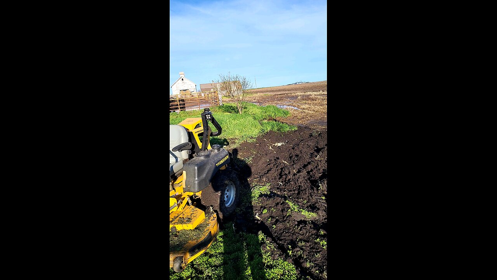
In this image, the depth of the zero-turn lawn mower is roughly 8.2ft.
